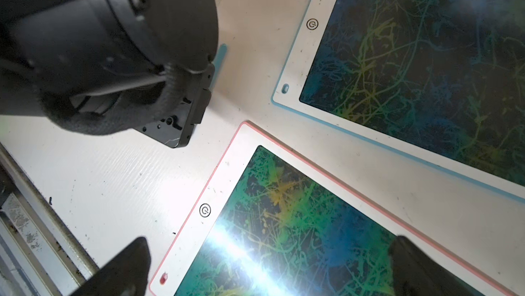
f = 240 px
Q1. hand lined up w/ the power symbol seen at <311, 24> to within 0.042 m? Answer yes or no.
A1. No

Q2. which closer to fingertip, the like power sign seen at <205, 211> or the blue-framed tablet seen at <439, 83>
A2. The like power sign

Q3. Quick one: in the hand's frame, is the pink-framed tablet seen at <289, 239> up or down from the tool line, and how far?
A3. 0.110 m down

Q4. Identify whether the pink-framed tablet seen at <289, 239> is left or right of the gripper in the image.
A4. Right

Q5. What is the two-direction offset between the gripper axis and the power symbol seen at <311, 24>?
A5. 0.051 m right / 0.053 m up

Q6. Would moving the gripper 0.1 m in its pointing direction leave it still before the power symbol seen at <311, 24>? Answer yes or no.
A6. Yes

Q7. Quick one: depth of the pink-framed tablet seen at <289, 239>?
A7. 0.227 m

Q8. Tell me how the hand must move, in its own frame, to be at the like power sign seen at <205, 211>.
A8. 0.061 m left / 0.105 m down / 0.119 m forward

